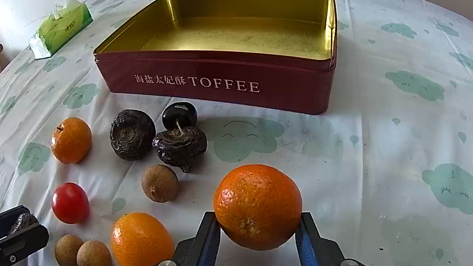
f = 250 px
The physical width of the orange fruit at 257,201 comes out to 40 millimeters.
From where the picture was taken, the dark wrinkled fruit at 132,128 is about 168 millimeters away.
